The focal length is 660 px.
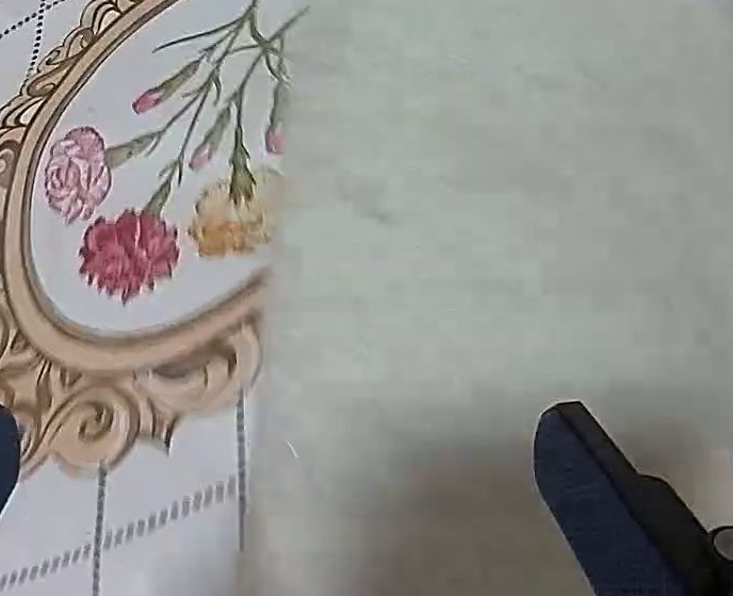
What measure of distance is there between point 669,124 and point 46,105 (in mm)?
321

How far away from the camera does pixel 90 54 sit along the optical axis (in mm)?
313

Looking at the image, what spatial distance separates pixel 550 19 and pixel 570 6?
0.71 inches

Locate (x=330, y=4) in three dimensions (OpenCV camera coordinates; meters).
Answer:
(-0.015, -0.148, 0.309)

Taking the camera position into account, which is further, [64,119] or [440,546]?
[64,119]

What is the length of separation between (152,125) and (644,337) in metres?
0.24

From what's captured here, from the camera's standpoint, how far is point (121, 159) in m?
0.29

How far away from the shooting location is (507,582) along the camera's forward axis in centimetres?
22.3

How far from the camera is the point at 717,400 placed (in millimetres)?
248

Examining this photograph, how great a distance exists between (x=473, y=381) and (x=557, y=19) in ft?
0.64

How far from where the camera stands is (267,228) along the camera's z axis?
0.916ft

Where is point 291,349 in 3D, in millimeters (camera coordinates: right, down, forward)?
(-29, 20, 254)

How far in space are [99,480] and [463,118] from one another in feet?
0.72

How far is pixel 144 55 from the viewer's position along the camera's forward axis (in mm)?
313

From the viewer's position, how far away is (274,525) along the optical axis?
0.23 metres

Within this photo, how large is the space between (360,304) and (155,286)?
0.09 m

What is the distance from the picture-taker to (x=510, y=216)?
0.27 metres

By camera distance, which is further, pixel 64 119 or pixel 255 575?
pixel 64 119

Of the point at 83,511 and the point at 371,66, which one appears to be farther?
the point at 371,66

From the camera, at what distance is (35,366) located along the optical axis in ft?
0.83

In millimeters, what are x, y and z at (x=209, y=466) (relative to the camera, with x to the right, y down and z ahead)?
(-59, 66, 242)
